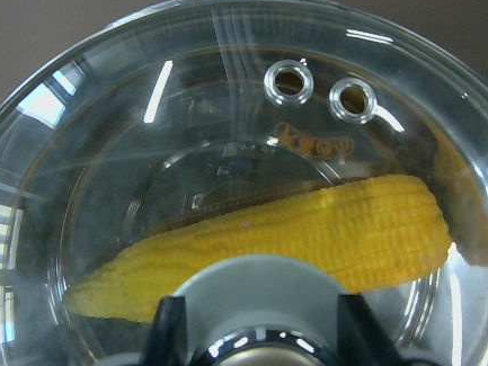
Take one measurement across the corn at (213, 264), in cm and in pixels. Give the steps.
Physical size ≈ 17.5 cm
Edges: (66, 294), (443, 219)
Apparent size = √((443 − 66)² + (294 − 219)²) = 384 px
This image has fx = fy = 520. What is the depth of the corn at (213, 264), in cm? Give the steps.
Depth = focal length × physical size ÷ apparent size = 520 × 17.5 ÷ 384 = 23.7 cm
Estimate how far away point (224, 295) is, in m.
0.145
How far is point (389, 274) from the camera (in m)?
0.229
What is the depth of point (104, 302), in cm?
23.9
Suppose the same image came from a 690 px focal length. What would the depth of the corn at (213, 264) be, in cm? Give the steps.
Depth = focal length × physical size ÷ apparent size = 690 × 17.5 ÷ 384 = 31.4 cm
